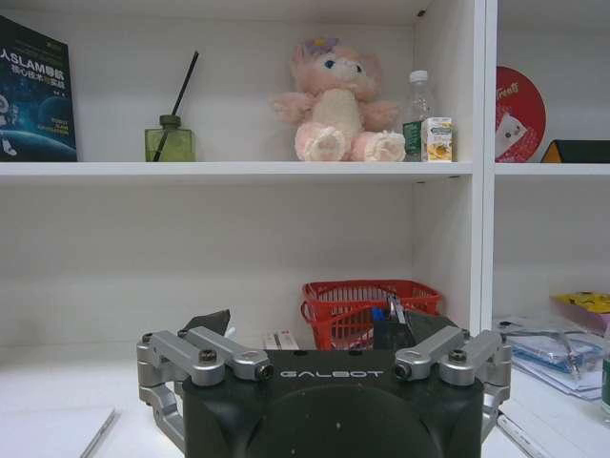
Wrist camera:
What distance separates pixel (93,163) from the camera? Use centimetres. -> 53.2
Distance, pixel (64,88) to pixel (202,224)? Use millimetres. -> 371
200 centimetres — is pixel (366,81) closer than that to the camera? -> Yes
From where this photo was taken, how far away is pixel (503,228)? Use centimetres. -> 85.3
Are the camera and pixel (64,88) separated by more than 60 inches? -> No
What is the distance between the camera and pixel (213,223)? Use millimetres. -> 786
